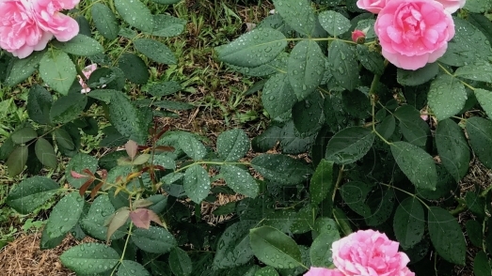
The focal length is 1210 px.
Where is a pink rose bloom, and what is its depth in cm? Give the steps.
Location: (413, 30)
Edge pixels: (380, 44), (451, 16)
Apparent size = √((451 - 380)² + (44 - 16)²) = 76 px
Actual size ≈ 7.7 cm
Distance from the camera = focal length × actual size / apparent size = 1210 × 7.7 / 76 = 122.6 cm
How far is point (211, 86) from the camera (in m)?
2.344
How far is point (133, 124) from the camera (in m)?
1.489
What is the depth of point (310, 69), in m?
1.295
